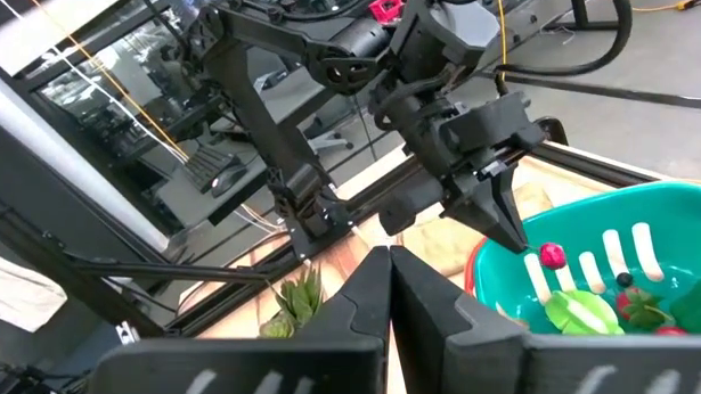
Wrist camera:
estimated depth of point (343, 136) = 355 centimeters
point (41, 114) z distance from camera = 295 centimeters
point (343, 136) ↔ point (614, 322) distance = 333 centimeters
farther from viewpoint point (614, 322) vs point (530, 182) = point (530, 182)
